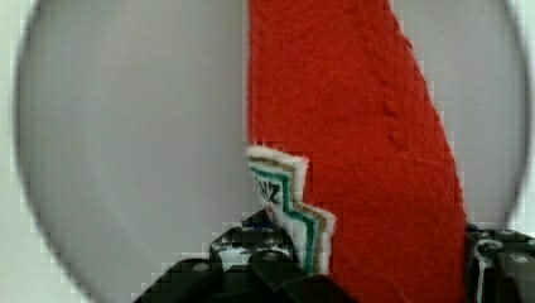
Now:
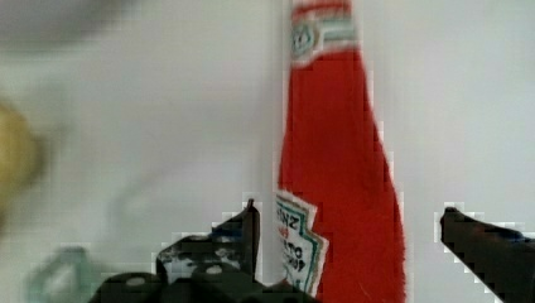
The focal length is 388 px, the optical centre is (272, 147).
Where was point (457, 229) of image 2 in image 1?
moved
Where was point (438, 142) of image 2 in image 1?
out of view
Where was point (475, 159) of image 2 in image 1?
out of view
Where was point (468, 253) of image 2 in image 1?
on the gripper
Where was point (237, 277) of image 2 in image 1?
on the gripper
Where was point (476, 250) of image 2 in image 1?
on the gripper
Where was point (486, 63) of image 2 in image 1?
out of view
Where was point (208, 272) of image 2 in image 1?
on the gripper
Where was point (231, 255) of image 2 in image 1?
on the gripper
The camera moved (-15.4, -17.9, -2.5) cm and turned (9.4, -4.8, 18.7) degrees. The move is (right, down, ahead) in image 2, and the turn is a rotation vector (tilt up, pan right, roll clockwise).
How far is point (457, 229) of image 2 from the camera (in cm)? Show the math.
In image 1: it moved, so can't triangulate
Depth ≈ 15.3 cm
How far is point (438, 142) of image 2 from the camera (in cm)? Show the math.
In image 1: out of view, so can't triangulate
Depth ≈ 23.4 cm
